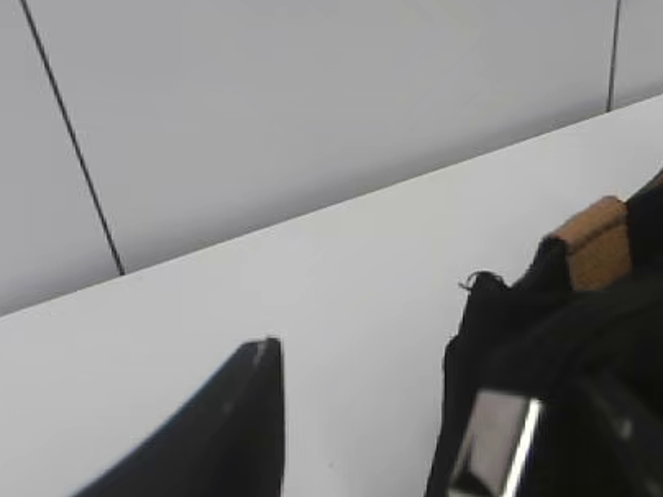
What's the z-distance of pixel <419, 346> from the camera? Roughly is fine.

That's 44 cm.

Which object, pixel <435, 317> or pixel <155, 451>, has more distance to the camera?

My answer is pixel <435, 317>.

Camera distance of pixel <86, 135>? Roughly is fine.

47 cm.

How far away from the viewer does pixel <40, 392> sit? Roughly is fine.

It's roughly 45 cm from the lens.

At what distance from the camera does pixel <419, 341> appear? Roughly is fine.

Somewhere near 45 cm.

